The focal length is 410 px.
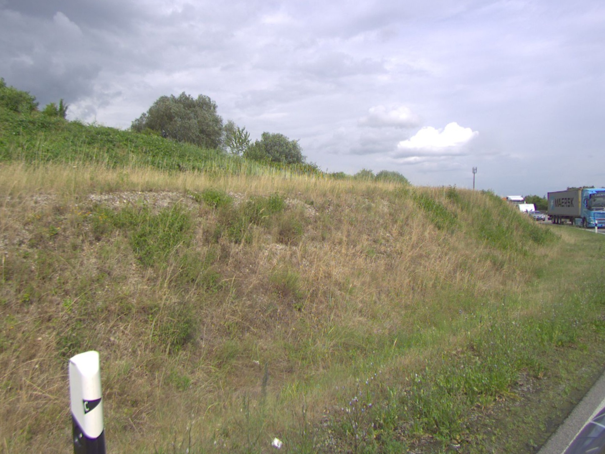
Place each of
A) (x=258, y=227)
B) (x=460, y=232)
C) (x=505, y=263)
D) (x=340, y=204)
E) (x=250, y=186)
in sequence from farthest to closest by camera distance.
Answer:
(x=460, y=232)
(x=505, y=263)
(x=340, y=204)
(x=250, y=186)
(x=258, y=227)

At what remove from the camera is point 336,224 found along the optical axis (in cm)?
1021

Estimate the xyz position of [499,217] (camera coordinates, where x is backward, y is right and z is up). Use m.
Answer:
(-21.25, 9.65, 0.46)

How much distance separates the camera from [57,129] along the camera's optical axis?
19549 mm

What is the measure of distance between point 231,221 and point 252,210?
822mm

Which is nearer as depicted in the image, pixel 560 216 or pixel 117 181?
pixel 117 181

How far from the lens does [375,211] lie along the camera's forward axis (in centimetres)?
1211

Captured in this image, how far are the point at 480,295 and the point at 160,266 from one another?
285 inches

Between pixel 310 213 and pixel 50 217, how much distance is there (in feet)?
18.4

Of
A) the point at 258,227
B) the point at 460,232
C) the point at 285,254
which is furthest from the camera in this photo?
the point at 460,232

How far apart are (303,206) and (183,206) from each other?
3.47 meters

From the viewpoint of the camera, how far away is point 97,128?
67.4 ft

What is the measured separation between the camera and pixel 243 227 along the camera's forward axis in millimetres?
7835

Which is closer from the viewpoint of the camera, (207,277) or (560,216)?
(207,277)

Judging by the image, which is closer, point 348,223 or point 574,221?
point 348,223

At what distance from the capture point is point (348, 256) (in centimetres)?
891

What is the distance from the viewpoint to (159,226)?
6543 millimetres

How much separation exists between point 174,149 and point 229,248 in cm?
1935

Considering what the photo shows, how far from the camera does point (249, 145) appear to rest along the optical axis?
60.6 m

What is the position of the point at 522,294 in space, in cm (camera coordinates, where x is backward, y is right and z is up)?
(-870, 438, -130)

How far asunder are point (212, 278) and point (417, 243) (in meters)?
7.07

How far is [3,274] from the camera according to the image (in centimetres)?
467

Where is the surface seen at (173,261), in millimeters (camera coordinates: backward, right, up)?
(-6222, -1971, -511)
